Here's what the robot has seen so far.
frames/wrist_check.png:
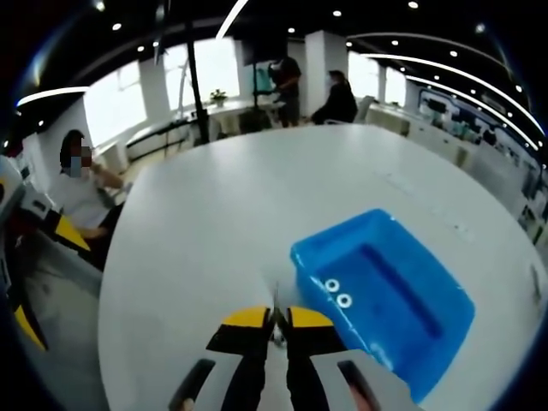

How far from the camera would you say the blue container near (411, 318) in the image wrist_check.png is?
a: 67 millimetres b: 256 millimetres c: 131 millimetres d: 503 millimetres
c: 131 millimetres
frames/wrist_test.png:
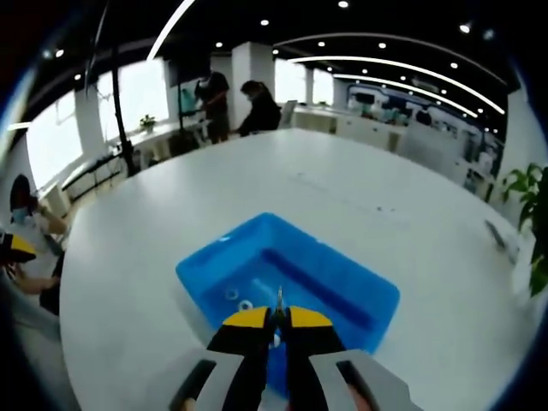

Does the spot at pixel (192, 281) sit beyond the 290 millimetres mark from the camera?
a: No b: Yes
a: No
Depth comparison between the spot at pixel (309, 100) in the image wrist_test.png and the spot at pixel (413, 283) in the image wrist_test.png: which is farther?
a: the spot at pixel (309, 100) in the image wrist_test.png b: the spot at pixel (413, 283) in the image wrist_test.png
a: the spot at pixel (309, 100) in the image wrist_test.png
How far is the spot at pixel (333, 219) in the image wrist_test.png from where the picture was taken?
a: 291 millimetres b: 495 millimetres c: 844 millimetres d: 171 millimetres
a: 291 millimetres
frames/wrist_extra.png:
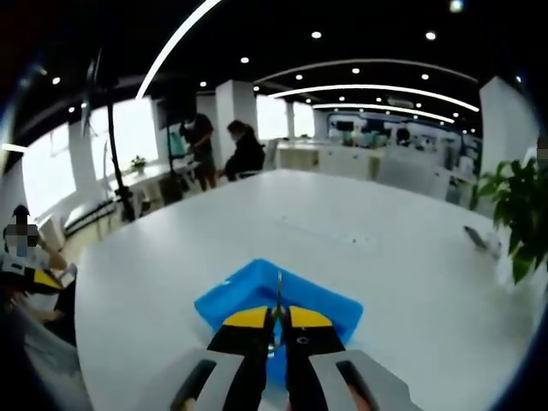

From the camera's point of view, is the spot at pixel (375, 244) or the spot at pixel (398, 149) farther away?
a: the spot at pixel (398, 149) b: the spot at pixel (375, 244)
a: the spot at pixel (398, 149)
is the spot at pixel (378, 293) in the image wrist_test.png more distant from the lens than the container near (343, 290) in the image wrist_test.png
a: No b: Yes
a: No
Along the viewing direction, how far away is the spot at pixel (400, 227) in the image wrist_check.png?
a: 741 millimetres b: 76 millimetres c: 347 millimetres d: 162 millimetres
d: 162 millimetres
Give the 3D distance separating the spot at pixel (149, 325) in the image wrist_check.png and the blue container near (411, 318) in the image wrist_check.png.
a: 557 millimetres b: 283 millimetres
b: 283 millimetres
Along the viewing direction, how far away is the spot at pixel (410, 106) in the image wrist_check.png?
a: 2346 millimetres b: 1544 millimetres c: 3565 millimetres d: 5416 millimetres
c: 3565 millimetres
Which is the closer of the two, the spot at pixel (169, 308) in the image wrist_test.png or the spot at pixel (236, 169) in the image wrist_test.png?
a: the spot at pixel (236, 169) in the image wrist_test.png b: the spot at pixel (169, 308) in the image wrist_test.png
b: the spot at pixel (169, 308) in the image wrist_test.png
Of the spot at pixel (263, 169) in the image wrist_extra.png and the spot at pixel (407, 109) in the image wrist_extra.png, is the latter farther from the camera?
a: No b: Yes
b: Yes
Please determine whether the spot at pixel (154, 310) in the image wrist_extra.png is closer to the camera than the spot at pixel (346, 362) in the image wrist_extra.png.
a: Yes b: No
b: No
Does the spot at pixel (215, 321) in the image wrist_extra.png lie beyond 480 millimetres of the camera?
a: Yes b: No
b: No
